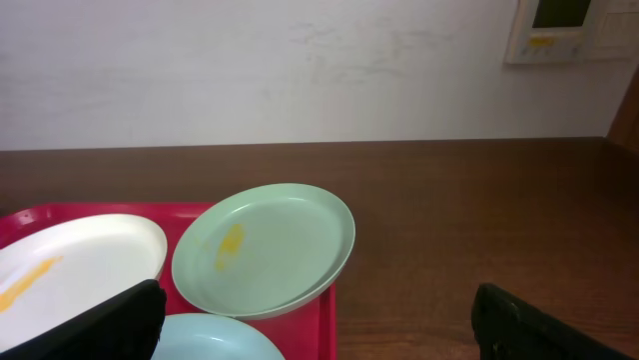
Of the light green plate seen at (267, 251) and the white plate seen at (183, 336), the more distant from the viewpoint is the light green plate.
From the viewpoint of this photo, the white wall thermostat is 533 mm away.
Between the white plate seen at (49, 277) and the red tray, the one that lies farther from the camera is the white plate.
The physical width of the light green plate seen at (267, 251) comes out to 185 mm.
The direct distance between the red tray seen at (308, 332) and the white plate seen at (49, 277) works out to 273 mm.
